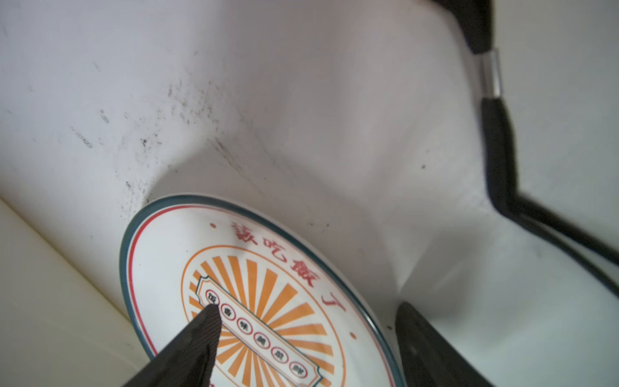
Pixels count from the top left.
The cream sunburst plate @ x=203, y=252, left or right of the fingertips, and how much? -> left: 63mm
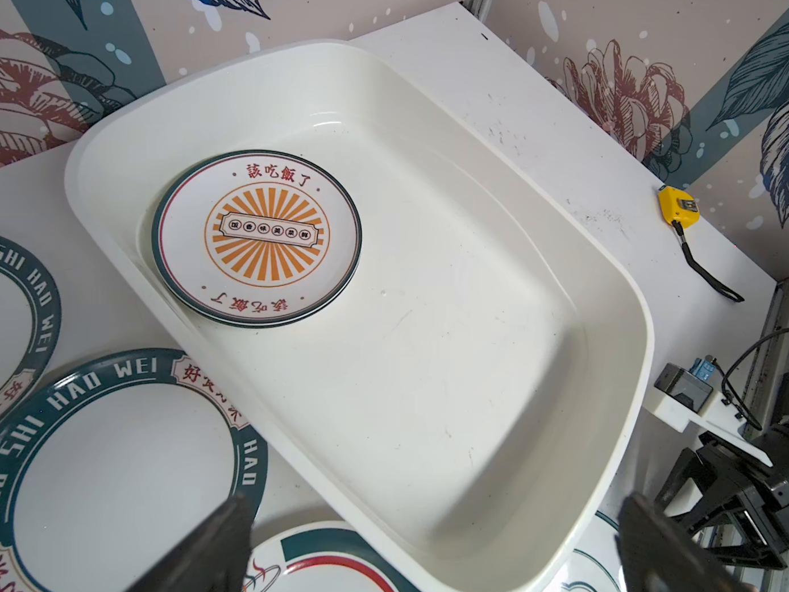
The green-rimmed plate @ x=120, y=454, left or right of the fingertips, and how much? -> left: 230mm
